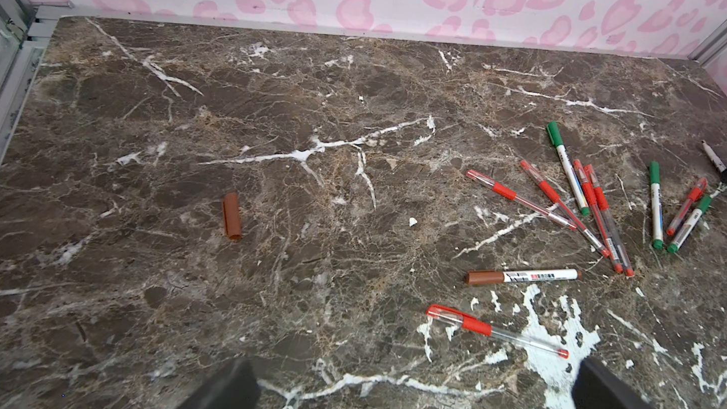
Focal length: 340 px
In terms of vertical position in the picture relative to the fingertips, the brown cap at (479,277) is further up.
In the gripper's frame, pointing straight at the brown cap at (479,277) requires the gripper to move down.
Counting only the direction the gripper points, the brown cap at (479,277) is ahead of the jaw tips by 0.211 m.
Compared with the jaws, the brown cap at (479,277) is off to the right.
